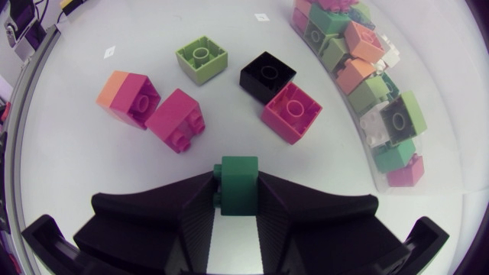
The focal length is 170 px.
To crop the magenta brick at (176, 123) out of the photo while keeping the pink brick at (299, 18), which edge should you trim from: top or bottom? bottom
If the pink brick at (299, 18) were perfectly sharp in this shot, would any blur on the magenta brick at (176, 123) come from it being behind the focus or in front of the focus? in front of the focus
Sorting by position in the frame with the lowest in the image listed first, which of the magenta brick at (176, 123) or the pink brick at (299, 18) comes first? the magenta brick
In the image, which direction should the magenta brick at (176, 123) be nudged to increase its distance from the pink brick at (299, 18), left or right? left
